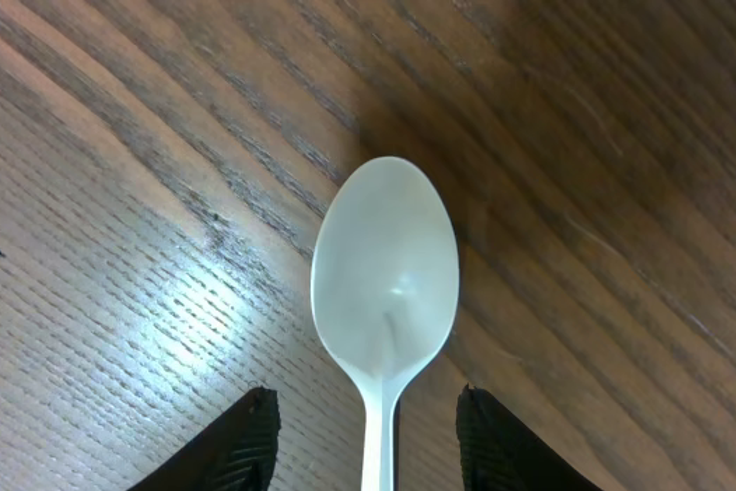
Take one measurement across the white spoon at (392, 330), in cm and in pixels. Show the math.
Real span ≈ 3.5 cm
Edge pixels: (316, 330), (449, 330)
Apparent span = 449 − 316 = 133 px
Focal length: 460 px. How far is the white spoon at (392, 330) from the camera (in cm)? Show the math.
Depth = focal length × real span / apparent span = 460 × 3.5 / 133 = 12.1 cm
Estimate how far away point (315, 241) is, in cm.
12.4
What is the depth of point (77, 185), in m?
0.12
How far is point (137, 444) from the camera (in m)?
0.14
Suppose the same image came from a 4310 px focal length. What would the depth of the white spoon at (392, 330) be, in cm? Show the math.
Depth = focal length × real span / apparent span = 4310 × 3.5 / 133 = 113.4 cm
